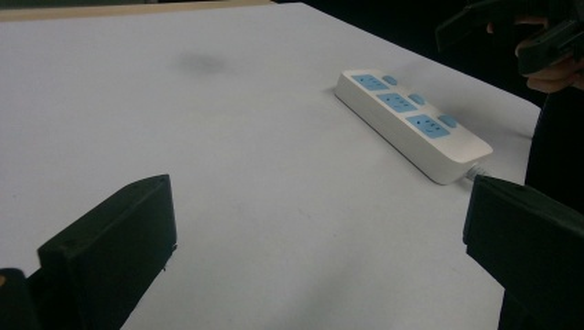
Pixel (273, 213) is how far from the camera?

20.6 cm.

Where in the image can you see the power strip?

(412, 124)

